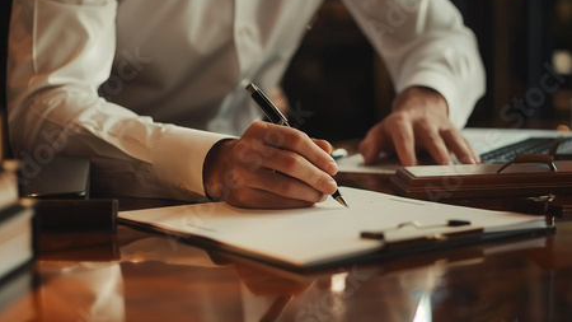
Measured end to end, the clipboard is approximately 0.302 m.
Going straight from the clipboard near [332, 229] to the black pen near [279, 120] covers 0.175 m.
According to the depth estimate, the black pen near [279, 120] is 0.907 m from the camera.
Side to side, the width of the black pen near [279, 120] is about 0.010 m.
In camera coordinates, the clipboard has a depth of 0.755 m.
